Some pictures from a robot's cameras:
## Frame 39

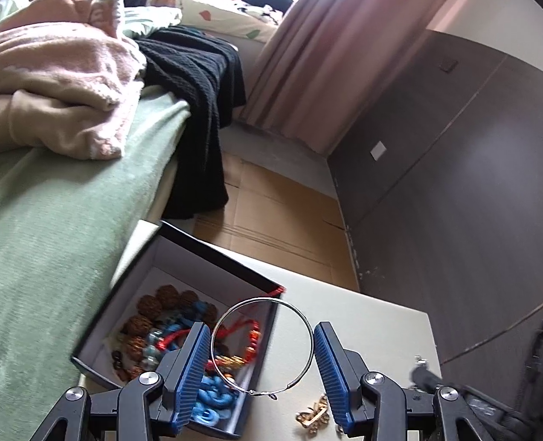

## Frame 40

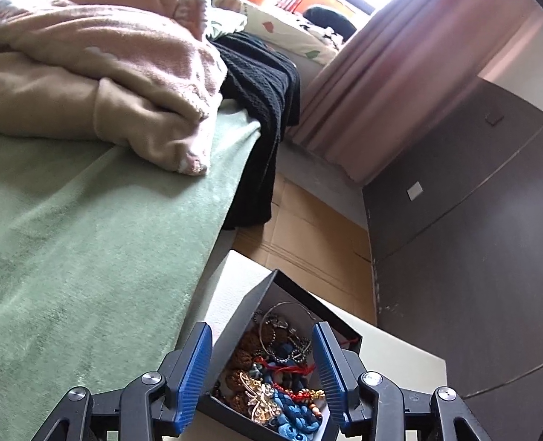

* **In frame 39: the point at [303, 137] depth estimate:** 1.55 metres
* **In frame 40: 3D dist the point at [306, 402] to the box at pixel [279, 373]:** 0.03 metres
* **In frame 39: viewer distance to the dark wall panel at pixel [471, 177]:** 0.68 metres
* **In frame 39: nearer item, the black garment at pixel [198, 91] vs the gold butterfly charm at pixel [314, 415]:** The gold butterfly charm
